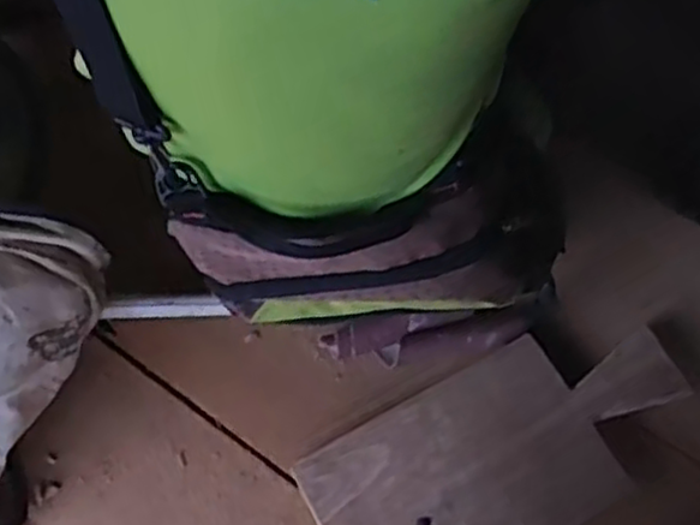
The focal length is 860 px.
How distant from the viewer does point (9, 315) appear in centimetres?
57.5

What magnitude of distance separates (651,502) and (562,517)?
6.5 centimetres

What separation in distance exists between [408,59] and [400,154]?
7.7cm

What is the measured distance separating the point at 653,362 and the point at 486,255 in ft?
0.697

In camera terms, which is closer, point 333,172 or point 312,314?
point 333,172

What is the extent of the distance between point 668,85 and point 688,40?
0.054m

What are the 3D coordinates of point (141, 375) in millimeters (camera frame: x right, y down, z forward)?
(-170, 92, 702)

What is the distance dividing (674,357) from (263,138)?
0.388 meters

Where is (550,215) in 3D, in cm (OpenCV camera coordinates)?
(14.0, -3.3, 60.6)

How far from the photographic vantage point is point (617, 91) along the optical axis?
3.212 ft

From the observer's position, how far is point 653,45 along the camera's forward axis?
94.6cm

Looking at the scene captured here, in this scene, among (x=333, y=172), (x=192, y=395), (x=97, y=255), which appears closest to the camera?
(x=333, y=172)

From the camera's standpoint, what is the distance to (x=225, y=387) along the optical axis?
2.294ft

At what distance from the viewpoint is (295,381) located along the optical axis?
702mm

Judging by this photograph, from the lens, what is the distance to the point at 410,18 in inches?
14.88

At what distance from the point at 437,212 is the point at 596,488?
27.7cm

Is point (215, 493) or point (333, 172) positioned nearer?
point (333, 172)

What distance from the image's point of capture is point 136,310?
2.309ft

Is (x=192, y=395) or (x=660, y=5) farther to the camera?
(x=660, y=5)

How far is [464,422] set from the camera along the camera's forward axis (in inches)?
26.32

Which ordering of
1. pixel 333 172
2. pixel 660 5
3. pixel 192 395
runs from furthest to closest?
1. pixel 660 5
2. pixel 192 395
3. pixel 333 172

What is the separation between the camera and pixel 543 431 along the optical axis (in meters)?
0.667

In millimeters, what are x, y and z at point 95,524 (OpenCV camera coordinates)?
(-193, 198, 656)
